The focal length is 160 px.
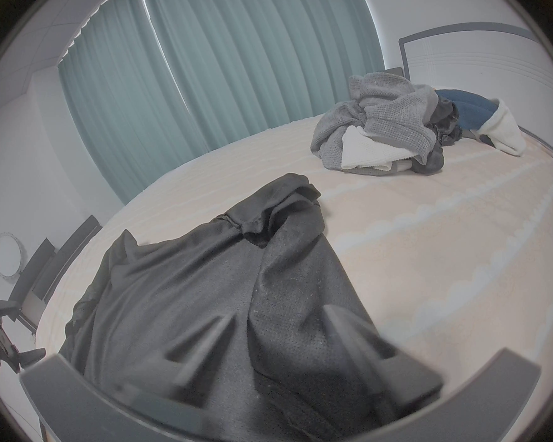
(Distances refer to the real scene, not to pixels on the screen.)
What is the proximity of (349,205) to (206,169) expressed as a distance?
1.821 feet

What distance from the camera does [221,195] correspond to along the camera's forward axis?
291 millimetres

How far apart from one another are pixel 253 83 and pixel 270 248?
4.809 feet

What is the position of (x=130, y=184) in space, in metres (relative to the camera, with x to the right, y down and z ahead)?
(-1.844, -0.481, 1.583)

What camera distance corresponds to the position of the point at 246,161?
43.5 centimetres

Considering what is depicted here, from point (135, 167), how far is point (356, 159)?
2209 millimetres

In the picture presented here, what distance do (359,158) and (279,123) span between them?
1.30m

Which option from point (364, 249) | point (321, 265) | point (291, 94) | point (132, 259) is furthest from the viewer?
point (291, 94)

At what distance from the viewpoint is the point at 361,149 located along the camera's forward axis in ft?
0.61

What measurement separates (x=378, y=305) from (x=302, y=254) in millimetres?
58

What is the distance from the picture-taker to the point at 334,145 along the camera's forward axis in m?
0.23

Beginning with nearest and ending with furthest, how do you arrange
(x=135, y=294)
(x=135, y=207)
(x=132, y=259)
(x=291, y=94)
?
(x=135, y=294) < (x=132, y=259) < (x=135, y=207) < (x=291, y=94)

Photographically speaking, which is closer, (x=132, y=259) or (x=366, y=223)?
(x=366, y=223)

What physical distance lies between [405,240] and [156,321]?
0.23 m

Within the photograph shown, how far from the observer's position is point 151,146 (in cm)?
132.5

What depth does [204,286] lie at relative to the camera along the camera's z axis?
0.13 m

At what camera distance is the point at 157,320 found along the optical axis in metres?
0.11

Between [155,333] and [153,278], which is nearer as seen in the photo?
[155,333]

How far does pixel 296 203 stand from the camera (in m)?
0.11

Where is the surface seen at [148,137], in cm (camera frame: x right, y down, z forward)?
(-128.3, -85.6, 126.4)

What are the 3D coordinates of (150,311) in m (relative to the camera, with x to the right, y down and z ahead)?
(-0.128, 0.090, 0.124)

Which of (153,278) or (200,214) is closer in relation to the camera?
(153,278)

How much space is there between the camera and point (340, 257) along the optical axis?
11.3 cm
